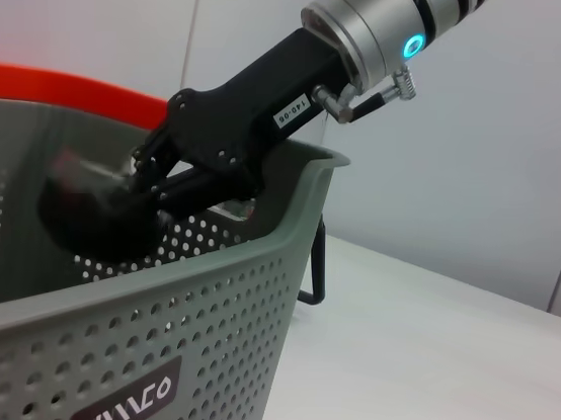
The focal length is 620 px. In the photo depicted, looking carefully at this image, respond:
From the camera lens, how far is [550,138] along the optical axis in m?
0.844

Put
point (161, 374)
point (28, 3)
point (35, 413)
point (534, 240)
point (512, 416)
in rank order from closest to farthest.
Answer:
point (35, 413) → point (161, 374) → point (28, 3) → point (512, 416) → point (534, 240)

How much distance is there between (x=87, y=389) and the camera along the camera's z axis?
0.671 ft

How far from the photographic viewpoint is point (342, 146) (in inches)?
37.91

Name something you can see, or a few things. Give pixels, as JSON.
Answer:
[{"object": "dark teacup", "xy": [92, 214]}]

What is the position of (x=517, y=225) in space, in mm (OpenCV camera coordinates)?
(331, 21, 875)

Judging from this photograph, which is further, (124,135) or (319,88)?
(124,135)

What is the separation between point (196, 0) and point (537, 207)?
0.543m

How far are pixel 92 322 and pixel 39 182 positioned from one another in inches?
11.72

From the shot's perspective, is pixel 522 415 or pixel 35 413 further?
pixel 522 415

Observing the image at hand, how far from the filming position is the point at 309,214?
0.316 meters

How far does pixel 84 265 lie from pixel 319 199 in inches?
9.11

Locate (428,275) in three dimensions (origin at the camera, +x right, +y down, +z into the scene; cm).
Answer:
(20.6, 9.2, 86.3)

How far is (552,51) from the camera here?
32.66 inches

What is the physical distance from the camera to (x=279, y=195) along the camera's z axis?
1.299 feet

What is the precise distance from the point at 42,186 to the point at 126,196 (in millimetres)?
138

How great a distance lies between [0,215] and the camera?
452mm

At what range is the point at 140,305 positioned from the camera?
215 mm
